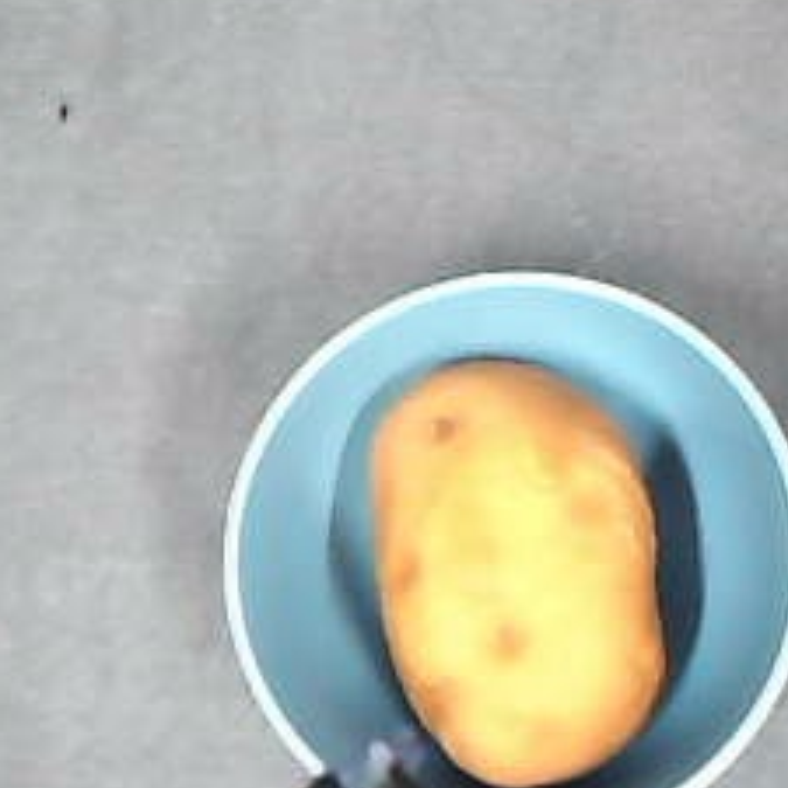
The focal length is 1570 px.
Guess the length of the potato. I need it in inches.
3.5
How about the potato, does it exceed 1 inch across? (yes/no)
yes
